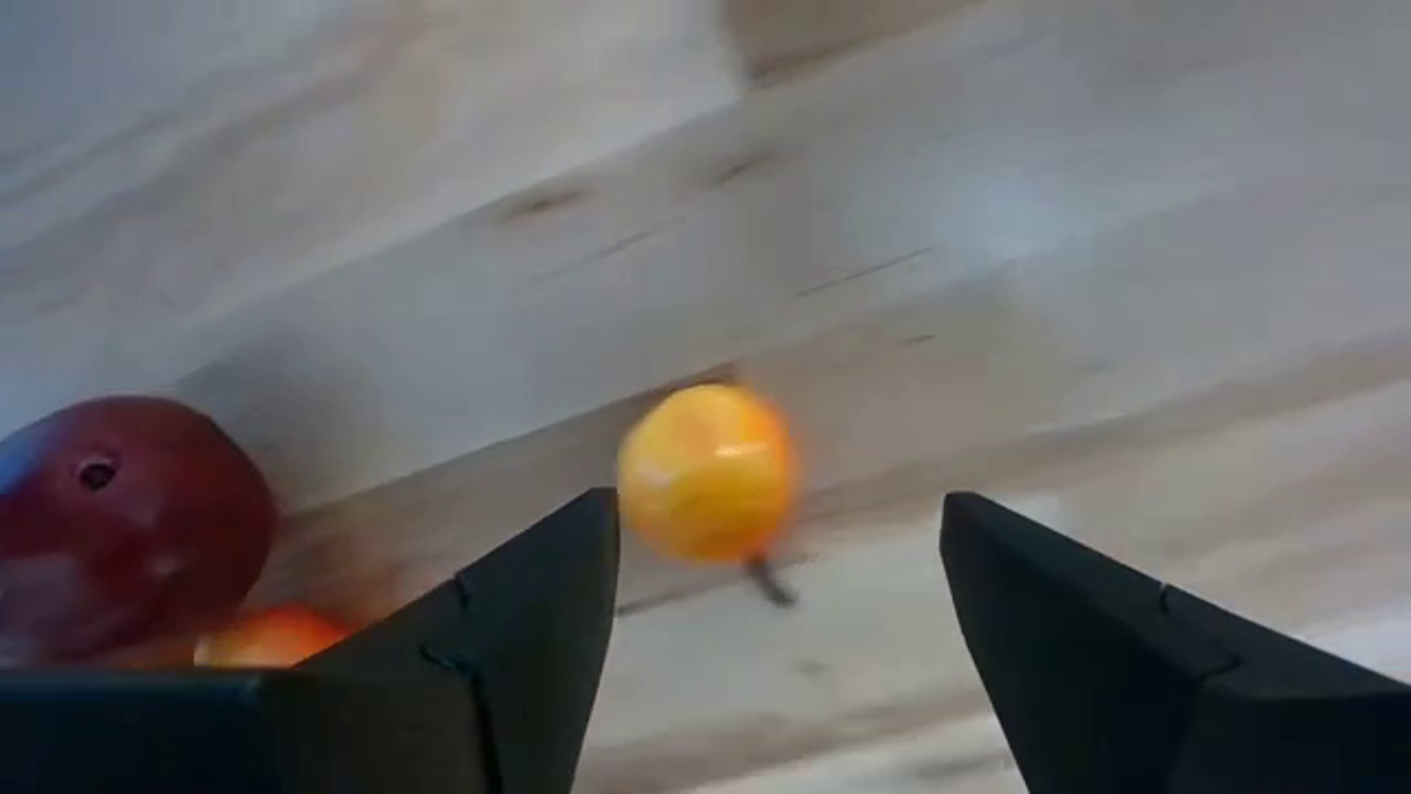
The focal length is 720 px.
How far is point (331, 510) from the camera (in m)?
0.152
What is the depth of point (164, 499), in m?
0.120
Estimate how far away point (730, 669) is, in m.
0.152
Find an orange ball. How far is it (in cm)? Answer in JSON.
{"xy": [708, 473], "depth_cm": 12.1}
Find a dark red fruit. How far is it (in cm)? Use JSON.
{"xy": [139, 514], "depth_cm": 11.8}
